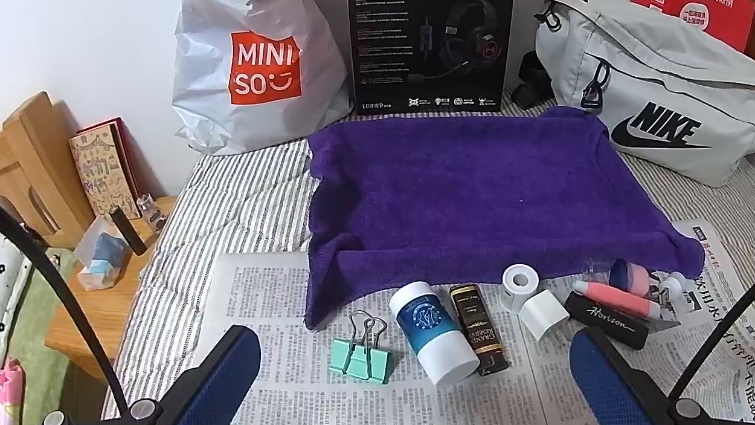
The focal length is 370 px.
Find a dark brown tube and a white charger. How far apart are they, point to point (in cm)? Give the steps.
Dark brown tube: pixel (479, 329), depth ≈ 27.2 cm
White charger: pixel (543, 312), depth ≈ 26.3 cm
Offset in the image plane ≈ 5.0 cm
Depth offset = 27.2 - 26.3 = 0.9 cm
Distance = √(offset in the image plane² + depth offset²) = √(5.0² + 0.9²) = 5.1 cm
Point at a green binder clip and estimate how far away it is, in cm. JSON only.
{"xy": [361, 360], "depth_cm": 25.0}
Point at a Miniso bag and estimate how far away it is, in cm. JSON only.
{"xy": [246, 45], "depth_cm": 34.9}
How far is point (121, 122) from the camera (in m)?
0.55
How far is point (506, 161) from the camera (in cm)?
42.6
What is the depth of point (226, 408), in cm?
7.9
